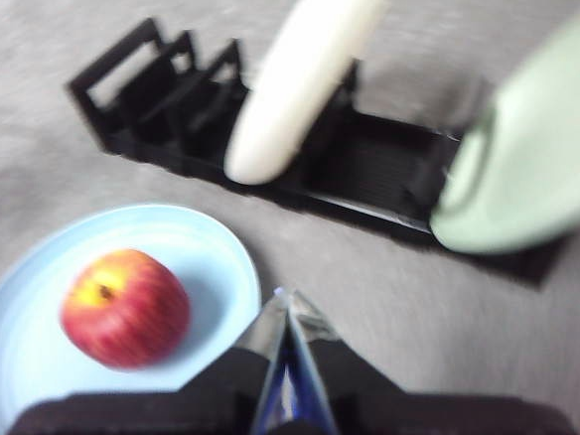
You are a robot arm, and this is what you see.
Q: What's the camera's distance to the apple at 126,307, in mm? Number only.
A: 251
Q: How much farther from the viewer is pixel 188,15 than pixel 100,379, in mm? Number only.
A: 303
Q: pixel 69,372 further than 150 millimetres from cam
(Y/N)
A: Y
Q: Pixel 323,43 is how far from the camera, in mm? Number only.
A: 237
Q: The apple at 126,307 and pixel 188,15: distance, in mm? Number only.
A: 479
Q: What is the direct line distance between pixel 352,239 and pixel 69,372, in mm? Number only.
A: 221
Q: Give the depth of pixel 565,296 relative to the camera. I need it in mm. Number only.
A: 297
